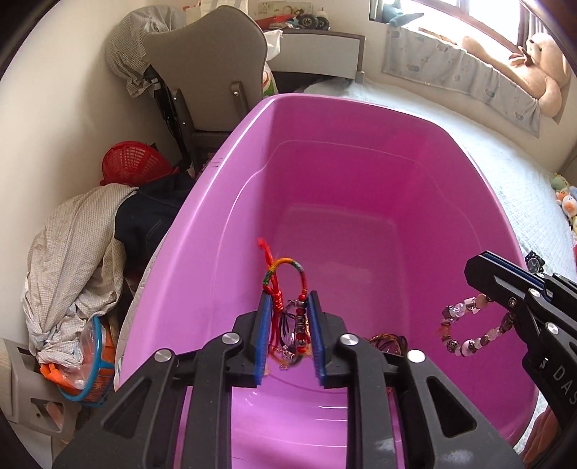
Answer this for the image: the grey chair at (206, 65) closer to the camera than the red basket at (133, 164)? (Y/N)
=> Y
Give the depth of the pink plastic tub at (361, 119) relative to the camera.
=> Around 24 cm
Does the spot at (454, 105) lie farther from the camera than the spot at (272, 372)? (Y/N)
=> Y
